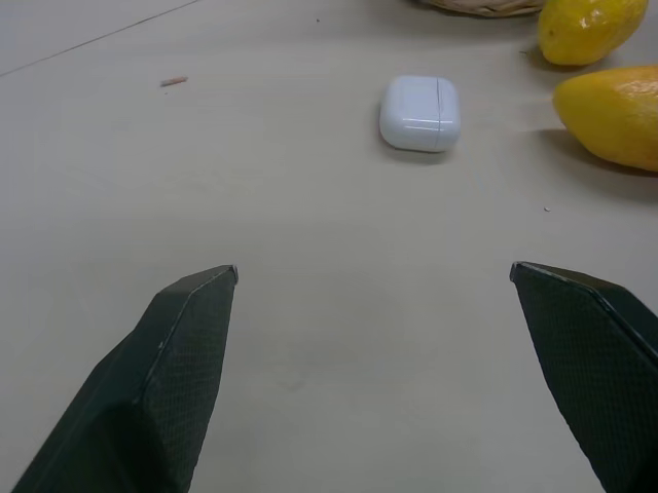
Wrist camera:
Work out whether the surface at [567, 83] or the surface at [622, 296] is the more distant one.
the surface at [567, 83]
Determine whether the surface at [567, 359] is located at a distance greater than 0.19 metres from the camera.
no
Depth of the surface at [618, 97] from the viewer?
around 0.198 metres
Could you estimate how far the surface at [628, 81] is from the camera?
around 0.197 metres
Camera distance of the surface at [653, 96]?
around 0.190 metres
What's the camera depth reading for the surface at [394, 114]?
around 0.217 metres
